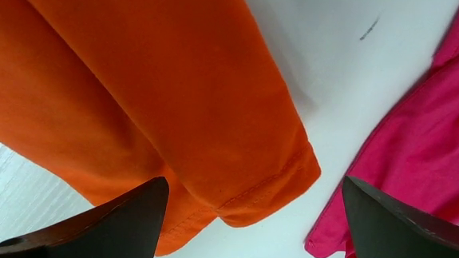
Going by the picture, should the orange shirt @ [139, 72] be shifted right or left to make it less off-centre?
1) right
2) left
1

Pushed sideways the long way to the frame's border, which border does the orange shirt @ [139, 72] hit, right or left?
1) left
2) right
2

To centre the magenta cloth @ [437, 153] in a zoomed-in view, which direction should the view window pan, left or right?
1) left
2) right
2

